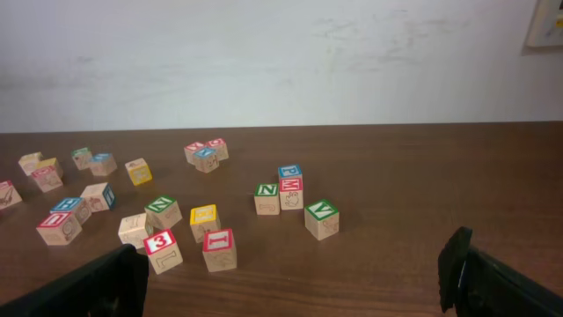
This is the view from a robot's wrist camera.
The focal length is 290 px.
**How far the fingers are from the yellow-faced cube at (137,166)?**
Around 43.9 cm, I'd say.

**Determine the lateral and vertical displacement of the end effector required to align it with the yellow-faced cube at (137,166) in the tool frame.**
The gripper should go 23.5 cm left and 13.6 cm down.

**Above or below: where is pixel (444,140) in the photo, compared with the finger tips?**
In the photo, pixel (444,140) is above the finger tips.

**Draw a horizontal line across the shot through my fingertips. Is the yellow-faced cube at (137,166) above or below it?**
In the shot, the yellow-faced cube at (137,166) is above the fingertips.

